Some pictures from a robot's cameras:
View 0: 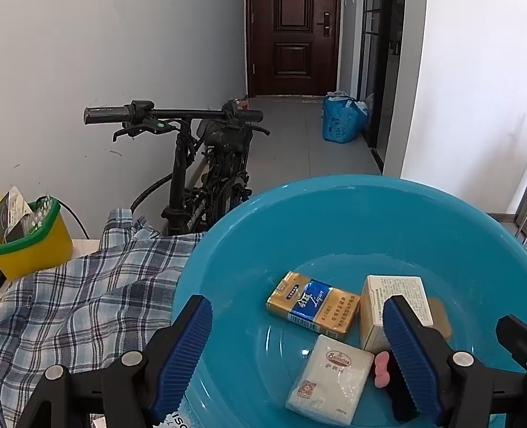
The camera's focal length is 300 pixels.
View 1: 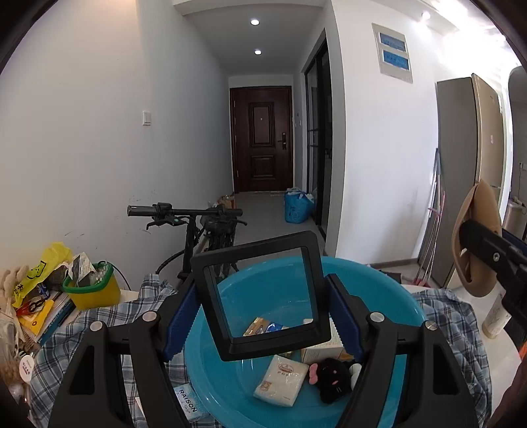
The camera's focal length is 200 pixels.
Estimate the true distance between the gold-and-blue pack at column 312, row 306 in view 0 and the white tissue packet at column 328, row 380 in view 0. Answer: 8.6 cm.
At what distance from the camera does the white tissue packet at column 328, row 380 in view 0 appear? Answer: 21.3 cm.
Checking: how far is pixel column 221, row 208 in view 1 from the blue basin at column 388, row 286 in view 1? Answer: 66.2 cm.
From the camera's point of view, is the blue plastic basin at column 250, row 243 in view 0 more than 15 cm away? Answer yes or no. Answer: Yes.
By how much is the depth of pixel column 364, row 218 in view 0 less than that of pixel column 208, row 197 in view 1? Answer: 206.5 cm.
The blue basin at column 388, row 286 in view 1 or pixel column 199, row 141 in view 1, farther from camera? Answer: Pixel column 199, row 141 in view 1.
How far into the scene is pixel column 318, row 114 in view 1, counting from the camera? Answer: 205.0 cm.
